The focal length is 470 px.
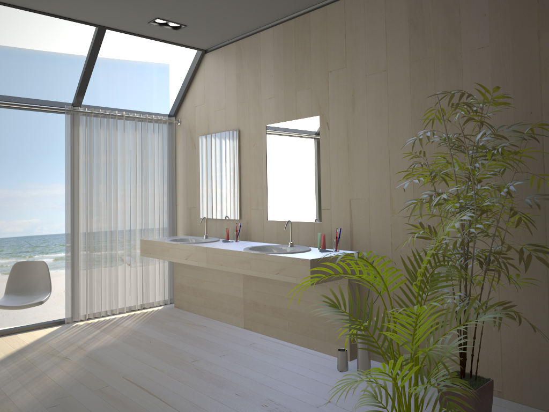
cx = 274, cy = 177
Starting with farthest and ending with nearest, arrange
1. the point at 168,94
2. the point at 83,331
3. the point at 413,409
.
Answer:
the point at 168,94, the point at 83,331, the point at 413,409

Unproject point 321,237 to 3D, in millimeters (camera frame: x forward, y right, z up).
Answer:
(3623, 358, -461)

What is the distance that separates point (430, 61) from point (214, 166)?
2467mm

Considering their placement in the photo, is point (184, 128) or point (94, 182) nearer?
point (94, 182)

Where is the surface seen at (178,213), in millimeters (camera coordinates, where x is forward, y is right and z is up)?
(5406, -1096, -413)

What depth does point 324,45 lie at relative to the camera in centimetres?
381

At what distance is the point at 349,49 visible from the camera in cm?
363

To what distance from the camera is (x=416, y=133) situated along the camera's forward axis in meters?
3.20

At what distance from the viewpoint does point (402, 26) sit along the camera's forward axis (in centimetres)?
329

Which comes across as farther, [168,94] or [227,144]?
[168,94]

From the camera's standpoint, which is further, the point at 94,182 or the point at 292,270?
the point at 94,182

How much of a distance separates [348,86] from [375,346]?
7.25ft

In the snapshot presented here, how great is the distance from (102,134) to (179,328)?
2071mm

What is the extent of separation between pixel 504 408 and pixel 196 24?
12.1 ft

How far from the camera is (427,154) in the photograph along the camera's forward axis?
314 centimetres

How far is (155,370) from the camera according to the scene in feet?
10.8

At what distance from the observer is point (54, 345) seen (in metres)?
3.93

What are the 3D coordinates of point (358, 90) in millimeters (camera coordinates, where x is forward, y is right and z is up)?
(3564, 630, 654)

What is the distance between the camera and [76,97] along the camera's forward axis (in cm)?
465

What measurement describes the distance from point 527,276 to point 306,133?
1.96 metres

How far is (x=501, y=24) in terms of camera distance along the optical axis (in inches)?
110

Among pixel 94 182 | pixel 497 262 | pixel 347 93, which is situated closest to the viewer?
pixel 497 262

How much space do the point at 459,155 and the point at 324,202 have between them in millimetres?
1161
